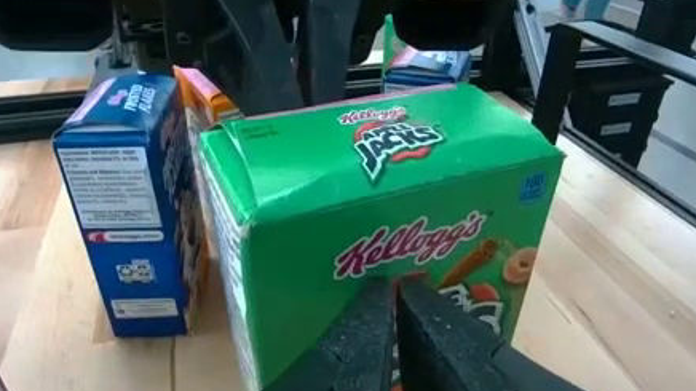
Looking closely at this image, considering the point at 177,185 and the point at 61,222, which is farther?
the point at 61,222

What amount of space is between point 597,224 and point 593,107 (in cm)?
31.1

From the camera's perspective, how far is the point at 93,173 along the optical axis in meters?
0.22

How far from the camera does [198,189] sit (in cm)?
30.7

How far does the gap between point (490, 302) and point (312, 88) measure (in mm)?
74

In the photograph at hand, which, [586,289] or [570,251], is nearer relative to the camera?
[586,289]

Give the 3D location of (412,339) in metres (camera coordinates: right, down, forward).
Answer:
(0.011, 0.024, 0.084)

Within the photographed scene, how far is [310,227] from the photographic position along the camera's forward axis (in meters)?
0.09

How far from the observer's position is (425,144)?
10.5cm

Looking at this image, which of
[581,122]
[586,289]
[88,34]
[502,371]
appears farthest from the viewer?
[581,122]

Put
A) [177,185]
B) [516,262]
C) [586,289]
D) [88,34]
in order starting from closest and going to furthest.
[516,262] → [88,34] → [177,185] → [586,289]

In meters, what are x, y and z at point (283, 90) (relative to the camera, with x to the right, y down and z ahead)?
(-0.018, -0.029, 0.142)

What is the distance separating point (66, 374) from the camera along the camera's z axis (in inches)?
10.06

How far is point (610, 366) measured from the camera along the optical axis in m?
0.27

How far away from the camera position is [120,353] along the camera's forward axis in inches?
10.51

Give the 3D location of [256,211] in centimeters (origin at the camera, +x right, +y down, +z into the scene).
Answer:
(-1.6, 0.3, 8.9)

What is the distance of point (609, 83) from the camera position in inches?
24.54

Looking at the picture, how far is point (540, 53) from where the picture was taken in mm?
534

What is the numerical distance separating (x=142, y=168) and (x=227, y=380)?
11.2 centimetres

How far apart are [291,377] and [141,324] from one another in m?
0.24

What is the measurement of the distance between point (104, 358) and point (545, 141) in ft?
0.81

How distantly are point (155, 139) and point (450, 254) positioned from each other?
0.527ft

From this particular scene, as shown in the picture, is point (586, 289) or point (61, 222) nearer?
point (586, 289)
